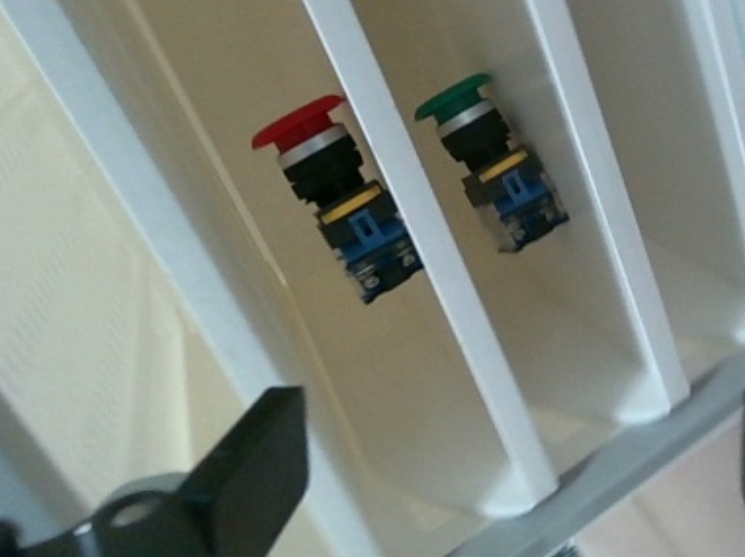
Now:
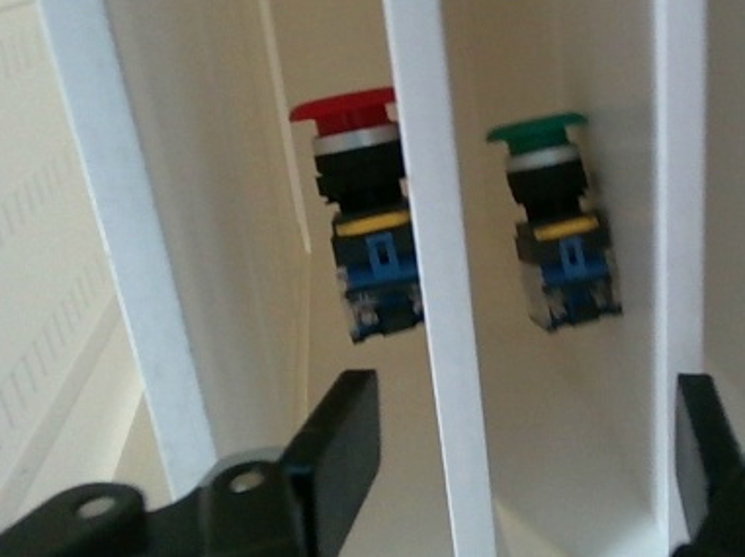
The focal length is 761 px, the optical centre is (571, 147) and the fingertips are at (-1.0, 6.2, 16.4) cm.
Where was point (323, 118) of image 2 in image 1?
[280, 137]
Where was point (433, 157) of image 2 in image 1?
[386, 128]
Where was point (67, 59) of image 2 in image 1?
[91, 131]
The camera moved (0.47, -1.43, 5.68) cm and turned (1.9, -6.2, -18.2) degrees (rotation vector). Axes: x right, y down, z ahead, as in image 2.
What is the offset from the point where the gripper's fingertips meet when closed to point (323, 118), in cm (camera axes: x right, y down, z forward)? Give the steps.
In image 1: (280, 137)
Lens distortion: small
With the camera's turn undone = (280, 137) rotated by (-1.9, 6.2, 18.2) degrees = (383, 87)
Shift in x = 383 - 323 = 60 px
Pixels from centre = 383 - 571 = -188 px
Depth = (focal length · move right - pixels from centre · move ahead) / shift = (761 · 0.47 - (-188) · 5.68) / 60 = (357.67 - (-1067.84)) / 60 = 1425.51 / 60 = 23.8 cm
Right of the camera = (x - centre x) · depth / focal length = (323 - 571) · 23.8 / 761 = -7.8 cm
Down from the camera = (y - centre y) · depth / focal length = (118 - 147) · 23.8 / 761 = -0.9 cm
Offset = (right, down, depth) - fingertips = (-7.8, -0.9, 23.8) - (-1.0, 6.2, 16.4) = (-6.8, -7.1, 7.4) cm
Is that point where the fingertips would close? no
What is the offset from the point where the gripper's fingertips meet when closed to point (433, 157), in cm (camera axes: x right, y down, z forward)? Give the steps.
In image 1: (386, 128)
Lens distortion: small
With the camera's turn undone = (386, 128) rotated by (-1.9, 6.2, 18.2) degrees = (481, 110)
Shift in x = 481 - 433 = 48 px
Pixels from centre = 481 - 571 = -90 px
Depth = (focal length · move right - pixels from centre · move ahead) / shift = (761 · 0.47 - (-90) · 5.68) / 48 = (357.67 - (-511.2)) / 48 = 868.87 / 48 = 18.1 cm
Right of the camera = (x - centre x) · depth / focal length = (433 - 571) · 18.1 / 761 = -3.3 cm
Down from the camera = (y - centre y) · depth / focal length = (157 - 147) · 18.1 / 761 = 0.2 cm
Offset = (right, down, depth) - fingertips = (-3.3, 0.2, 18.1) - (-1.0, 6.2, 16.4) = (-2.3, -6.0, 1.7) cm
Is that point where the fingertips would close? no
